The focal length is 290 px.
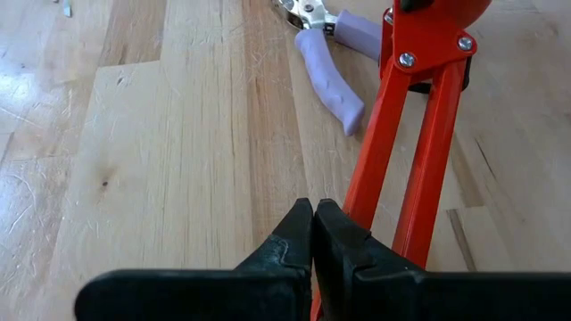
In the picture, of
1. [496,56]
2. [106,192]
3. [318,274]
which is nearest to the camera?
[318,274]

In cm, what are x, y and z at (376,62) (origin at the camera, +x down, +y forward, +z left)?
(-5.9, 17.1, -5.3)

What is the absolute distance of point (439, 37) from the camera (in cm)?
10.8

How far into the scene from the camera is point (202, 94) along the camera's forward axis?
166mm

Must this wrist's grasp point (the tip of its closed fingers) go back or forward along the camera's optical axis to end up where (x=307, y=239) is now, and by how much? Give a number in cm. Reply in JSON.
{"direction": "back", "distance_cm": 3.7}

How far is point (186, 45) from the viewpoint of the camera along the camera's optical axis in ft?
0.597

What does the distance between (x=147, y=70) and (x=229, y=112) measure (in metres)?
0.062

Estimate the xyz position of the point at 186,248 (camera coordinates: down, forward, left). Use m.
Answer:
(0.037, 0.124, 0.043)

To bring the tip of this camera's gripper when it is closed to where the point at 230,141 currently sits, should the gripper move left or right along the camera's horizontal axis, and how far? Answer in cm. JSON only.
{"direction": "left", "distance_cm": 4.0}

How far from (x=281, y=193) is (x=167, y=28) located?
0.138 metres

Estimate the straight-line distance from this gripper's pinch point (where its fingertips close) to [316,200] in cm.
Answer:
2.7

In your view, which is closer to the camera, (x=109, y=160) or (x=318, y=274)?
(x=318, y=274)

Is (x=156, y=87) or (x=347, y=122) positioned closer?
(x=347, y=122)

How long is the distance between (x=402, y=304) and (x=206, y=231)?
0.331 ft

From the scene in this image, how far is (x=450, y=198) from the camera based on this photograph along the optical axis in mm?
135

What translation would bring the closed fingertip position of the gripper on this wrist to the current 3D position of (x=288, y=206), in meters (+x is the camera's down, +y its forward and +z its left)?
(0.001, 0.024, 0.010)

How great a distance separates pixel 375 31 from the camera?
169 millimetres

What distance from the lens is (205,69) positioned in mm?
173

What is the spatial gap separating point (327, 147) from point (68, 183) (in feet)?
0.438

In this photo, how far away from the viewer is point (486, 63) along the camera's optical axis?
0.166 meters

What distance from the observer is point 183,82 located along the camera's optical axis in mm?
170

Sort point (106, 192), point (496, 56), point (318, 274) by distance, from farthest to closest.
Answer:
point (496, 56) → point (106, 192) → point (318, 274)

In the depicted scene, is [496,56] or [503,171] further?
[496,56]

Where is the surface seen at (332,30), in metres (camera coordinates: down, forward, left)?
(-0.081, 0.176, -0.027)

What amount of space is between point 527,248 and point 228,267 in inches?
5.10

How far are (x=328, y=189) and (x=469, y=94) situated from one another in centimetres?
9.7

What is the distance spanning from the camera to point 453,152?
0.144 meters
